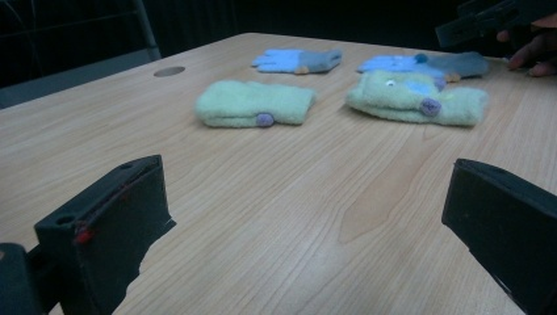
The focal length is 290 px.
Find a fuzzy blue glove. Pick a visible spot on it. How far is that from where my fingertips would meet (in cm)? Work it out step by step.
Where the fingertips would meet: at (302, 176), depth ≈ 11.4 cm
Fuzzy blue glove: at (296, 62), depth ≈ 39.7 cm
Forward = object depth − fingertip depth = 39.7 − 11.4 = 28.3 cm
Right of the fingertips ≈ 1.5 cm
Down from the fingertips ≈ -14.0 cm
Distance = √(forward² + right² + down²) = √(28.3² + 1.5² + (-14.0)²) = 31.6 cm
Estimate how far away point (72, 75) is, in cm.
135.1
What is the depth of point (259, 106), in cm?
27.0
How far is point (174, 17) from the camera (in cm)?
139.2
